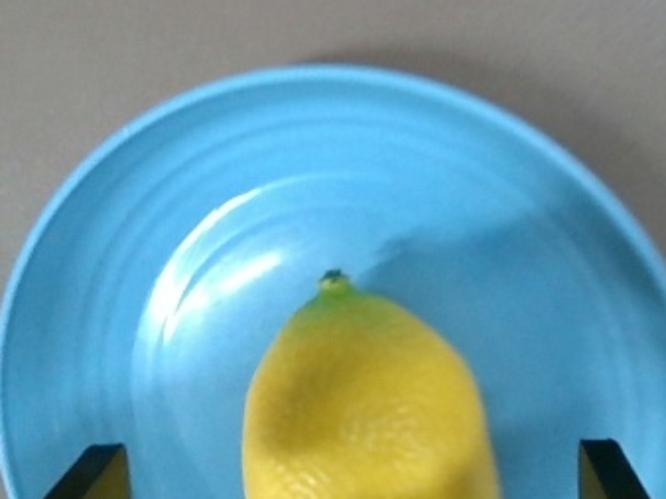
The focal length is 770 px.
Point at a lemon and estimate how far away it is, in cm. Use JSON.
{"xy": [369, 466], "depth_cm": 16.2}
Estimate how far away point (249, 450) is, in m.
0.18
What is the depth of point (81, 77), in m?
0.23
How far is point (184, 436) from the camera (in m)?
0.23
